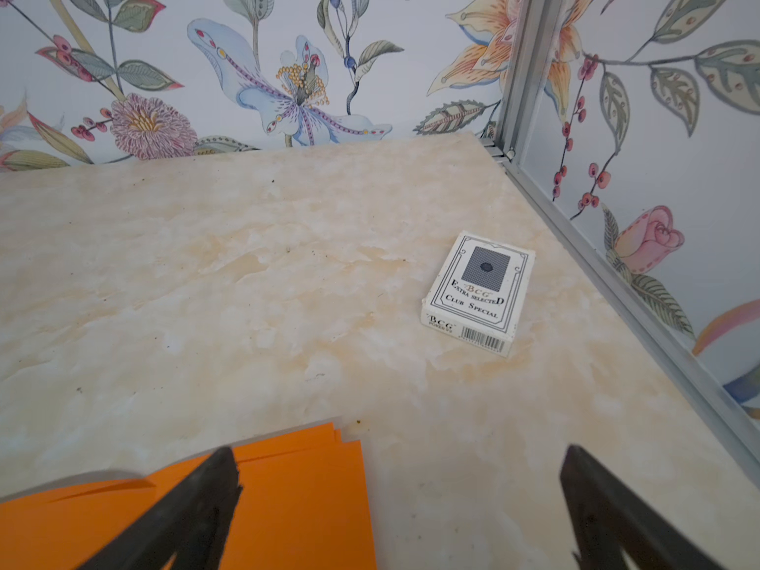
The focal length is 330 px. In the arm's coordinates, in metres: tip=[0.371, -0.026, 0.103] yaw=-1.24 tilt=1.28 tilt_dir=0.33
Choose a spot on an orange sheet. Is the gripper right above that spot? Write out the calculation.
Orange sheet: at (299, 533)
Spot straight below the gripper: (399, 546)
Offset right in the image ≈ -0.048 m
Offset up in the image ≈ 0.003 m
Image right, in the arm's axes = (cos(yaw), sin(yaw)) = (cos(-1.24), sin(-1.24)) = (0.325, -0.946)
Image up, in the arm's axes = (-sin(yaw), cos(yaw)) = (0.946, 0.325)
Move = offset right * image right + offset up * image up = -0.048 * (0.325, -0.946) + 0.003 * (0.946, 0.325) = (-0.013, 0.046) m
New position = tip + move = (0.371, -0.026) + (-0.013, 0.046) = (0.358, 0.020) m
Length of the move = sqrt((-0.013)^2 + 0.046^2) = 0.048 m
Lined up (within 0.02 m)? 0.048 >= 0.02, so no
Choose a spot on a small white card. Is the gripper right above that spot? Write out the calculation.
Small white card: at (473, 304)
Spot straight below the gripper: (399, 546)
Offset right in the image ≈ 0.053 m
Offset up in the image ≈ 0.132 m
Image right, in the arm's axes = (cos(yaw), sin(yaw)) = (cos(-1.24), sin(-1.24)) = (0.325, -0.946)
Image up, in the arm's axes = (-sin(yaw), cos(yaw)) = (0.946, 0.325)
Move = offset right * image right + offset up * image up = 0.053 * (0.325, -0.946) + 0.132 * (0.946, 0.325) = (0.142, -0.007) m
New position = tip + move = (0.371, -0.026) + (0.142, -0.007) = (0.513, -0.033) m
Length of the move = sqrt(0.142^2 + (-0.007)^2) = 0.142 m
Lined up (within 0.02 m)? 0.142 >= 0.02, so no
